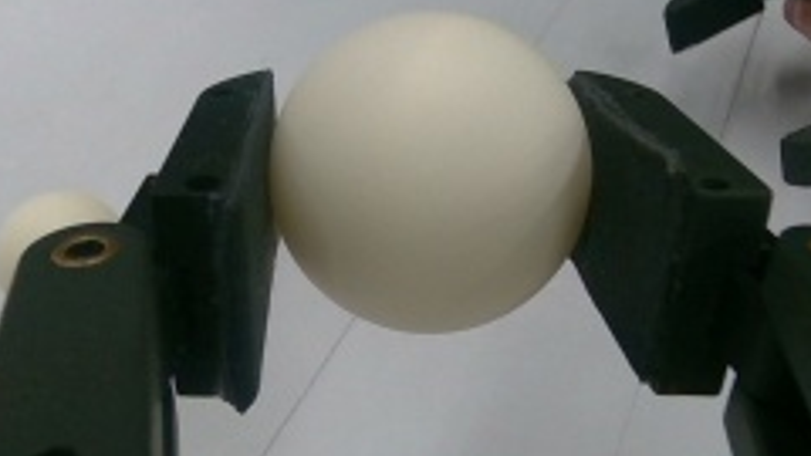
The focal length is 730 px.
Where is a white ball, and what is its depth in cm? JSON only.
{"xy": [430, 170], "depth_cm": 8.9}
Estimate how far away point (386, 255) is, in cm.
9.2
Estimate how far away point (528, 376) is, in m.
0.238
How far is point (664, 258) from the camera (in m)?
0.083
